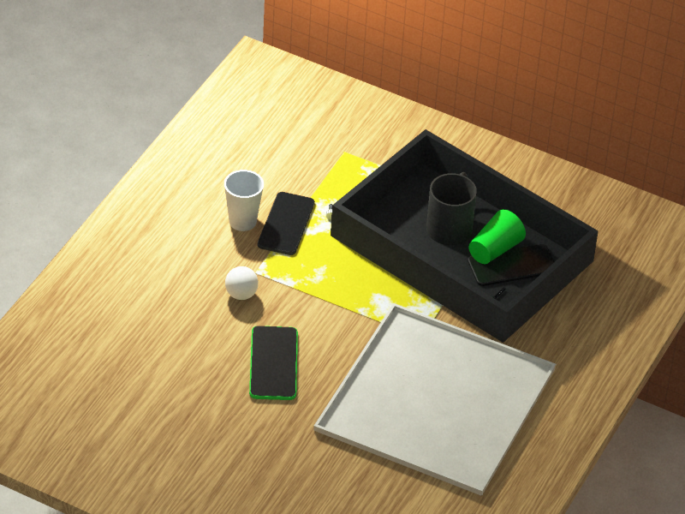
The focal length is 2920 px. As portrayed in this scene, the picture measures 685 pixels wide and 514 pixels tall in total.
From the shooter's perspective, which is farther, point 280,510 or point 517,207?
point 517,207

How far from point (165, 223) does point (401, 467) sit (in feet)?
2.22

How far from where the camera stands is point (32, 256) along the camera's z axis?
590.8 cm

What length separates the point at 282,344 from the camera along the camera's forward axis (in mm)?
4895

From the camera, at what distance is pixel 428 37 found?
5364 mm

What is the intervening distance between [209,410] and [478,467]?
452mm

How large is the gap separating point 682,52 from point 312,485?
1.04m

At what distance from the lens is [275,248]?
505.1cm

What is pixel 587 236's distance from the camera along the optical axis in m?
5.01

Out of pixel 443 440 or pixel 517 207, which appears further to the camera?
pixel 517 207

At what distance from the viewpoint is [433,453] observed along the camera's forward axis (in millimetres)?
4747

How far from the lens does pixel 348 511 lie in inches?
183.41

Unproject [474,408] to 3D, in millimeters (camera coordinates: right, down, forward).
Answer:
(218, 250, 4820)

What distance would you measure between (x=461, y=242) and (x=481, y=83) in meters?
0.41

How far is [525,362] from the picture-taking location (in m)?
4.90

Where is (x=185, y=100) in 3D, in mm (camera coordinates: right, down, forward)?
(-337, -335, 6256)

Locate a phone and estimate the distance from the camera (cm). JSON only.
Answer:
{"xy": [513, 265], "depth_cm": 504.5}

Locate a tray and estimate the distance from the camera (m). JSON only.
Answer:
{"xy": [436, 398], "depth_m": 4.831}
